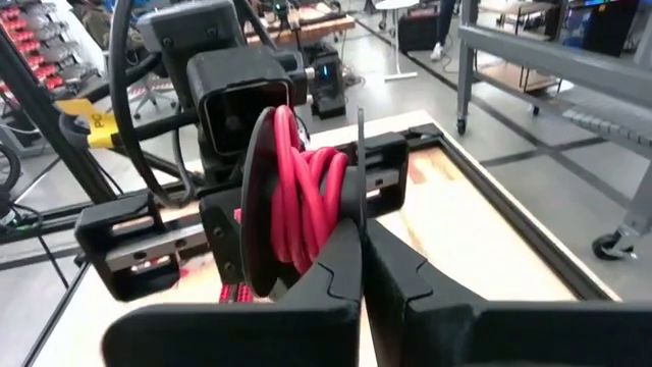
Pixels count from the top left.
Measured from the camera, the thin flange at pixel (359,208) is 0.103 m away.
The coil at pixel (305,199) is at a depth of 0.104 m.
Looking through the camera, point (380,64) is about 3.885 m away.
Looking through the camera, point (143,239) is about 0.169 m away.
